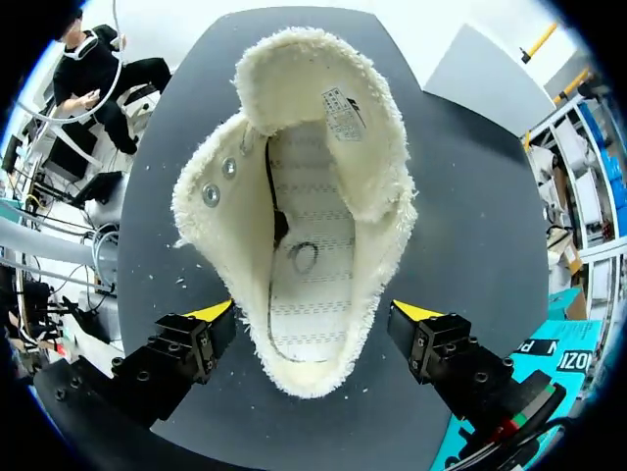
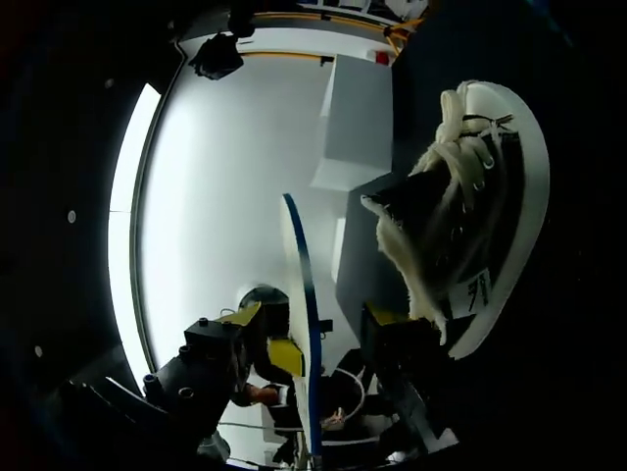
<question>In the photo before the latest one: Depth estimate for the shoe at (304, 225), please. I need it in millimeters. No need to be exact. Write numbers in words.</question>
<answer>one hundred sixty-four millimetres</answer>
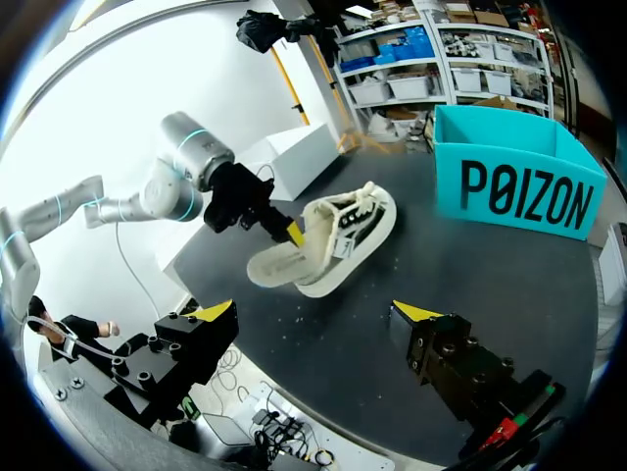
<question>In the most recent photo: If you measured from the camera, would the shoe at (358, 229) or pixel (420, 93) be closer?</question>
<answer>the shoe at (358, 229)</answer>
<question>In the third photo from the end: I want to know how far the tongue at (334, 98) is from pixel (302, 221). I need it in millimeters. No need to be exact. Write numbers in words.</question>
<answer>one hundred one millimetres</answer>
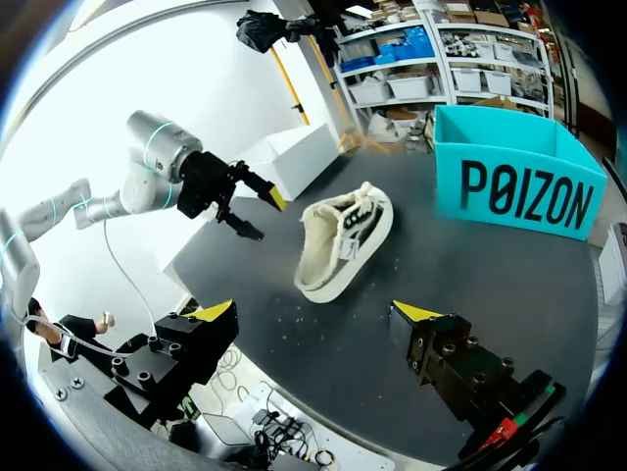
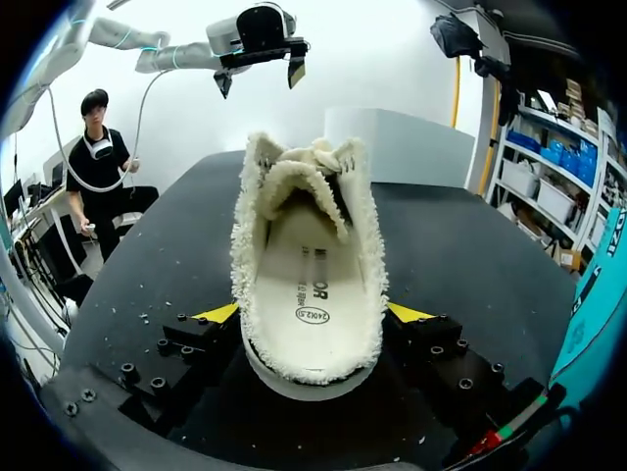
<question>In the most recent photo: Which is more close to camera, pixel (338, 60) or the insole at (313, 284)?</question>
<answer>the insole at (313, 284)</answer>
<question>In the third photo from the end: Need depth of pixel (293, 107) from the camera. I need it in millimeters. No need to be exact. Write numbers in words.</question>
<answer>one thousand three hundred ninety-four millimetres</answer>
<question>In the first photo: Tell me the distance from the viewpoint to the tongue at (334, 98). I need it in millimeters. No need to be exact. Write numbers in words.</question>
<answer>seventy-eight millimetres</answer>
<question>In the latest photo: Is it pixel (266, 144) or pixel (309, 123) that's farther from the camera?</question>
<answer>pixel (309, 123)</answer>
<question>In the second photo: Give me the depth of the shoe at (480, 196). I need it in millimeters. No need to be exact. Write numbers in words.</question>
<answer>ninety-six millimetres</answer>
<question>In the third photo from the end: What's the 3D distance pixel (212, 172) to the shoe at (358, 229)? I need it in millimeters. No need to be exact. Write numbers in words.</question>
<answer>two hundred sixty-two millimetres</answer>
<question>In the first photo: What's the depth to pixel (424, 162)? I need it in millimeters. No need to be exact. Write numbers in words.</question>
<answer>one hundred ninety-six millimetres</answer>
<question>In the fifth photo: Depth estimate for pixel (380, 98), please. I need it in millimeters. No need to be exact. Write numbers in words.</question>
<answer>one thousand two hundred ninety-six millimetres</answer>
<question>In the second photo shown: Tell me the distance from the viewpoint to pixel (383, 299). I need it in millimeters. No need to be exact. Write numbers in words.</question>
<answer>three hundred fifty-seven millimetres</answer>
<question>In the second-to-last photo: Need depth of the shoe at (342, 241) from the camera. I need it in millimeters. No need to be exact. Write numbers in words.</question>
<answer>three hundred eighteen millimetres</answer>
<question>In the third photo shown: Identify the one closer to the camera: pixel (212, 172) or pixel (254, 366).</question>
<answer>pixel (212, 172)</answer>
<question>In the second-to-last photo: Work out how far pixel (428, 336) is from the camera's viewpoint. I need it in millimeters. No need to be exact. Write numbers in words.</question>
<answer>sixty-two millimetres</answer>
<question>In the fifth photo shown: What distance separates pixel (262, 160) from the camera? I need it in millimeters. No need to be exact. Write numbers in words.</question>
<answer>one hundred twenty-two millimetres</answer>
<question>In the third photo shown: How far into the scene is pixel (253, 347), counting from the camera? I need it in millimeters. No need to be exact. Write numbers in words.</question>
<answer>three hundred nine millimetres</answer>
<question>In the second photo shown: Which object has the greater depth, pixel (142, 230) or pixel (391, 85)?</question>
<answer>pixel (142, 230)</answer>
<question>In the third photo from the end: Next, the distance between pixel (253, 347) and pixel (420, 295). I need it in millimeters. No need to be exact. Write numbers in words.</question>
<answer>two hundred eighty-six millimetres</answer>
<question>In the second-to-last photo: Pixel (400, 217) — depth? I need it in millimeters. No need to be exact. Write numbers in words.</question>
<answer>four hundred millimetres</answer>
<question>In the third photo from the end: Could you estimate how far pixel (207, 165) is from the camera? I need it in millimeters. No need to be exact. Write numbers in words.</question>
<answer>two hundred ninety-six millimetres</answer>
